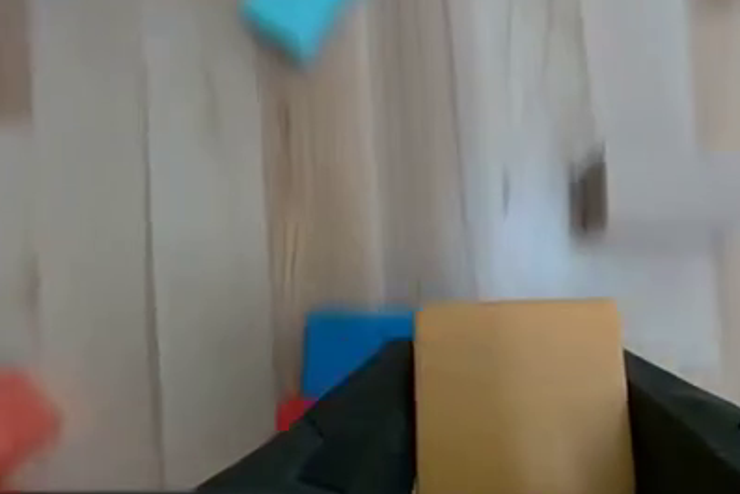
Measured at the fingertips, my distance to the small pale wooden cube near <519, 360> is 23mm.
